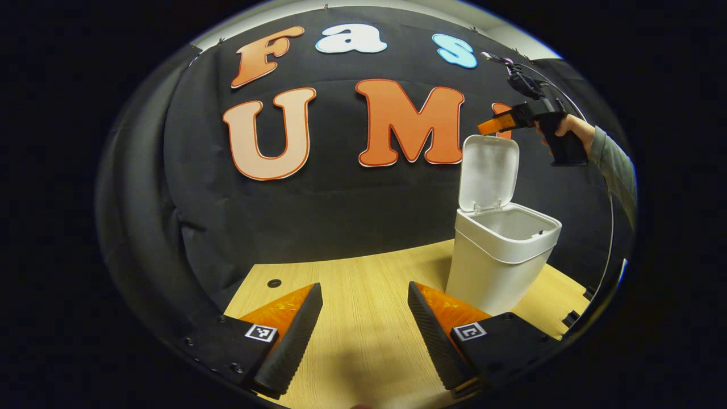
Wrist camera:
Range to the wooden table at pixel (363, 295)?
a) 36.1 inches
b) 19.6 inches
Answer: b)
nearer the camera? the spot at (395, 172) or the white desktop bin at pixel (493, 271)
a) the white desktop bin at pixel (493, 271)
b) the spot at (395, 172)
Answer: a)
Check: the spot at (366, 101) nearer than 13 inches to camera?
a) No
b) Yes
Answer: a)
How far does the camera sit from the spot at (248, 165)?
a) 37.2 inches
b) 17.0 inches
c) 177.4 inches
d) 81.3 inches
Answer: b)
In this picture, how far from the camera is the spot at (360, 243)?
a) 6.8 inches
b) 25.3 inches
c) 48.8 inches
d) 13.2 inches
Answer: b)
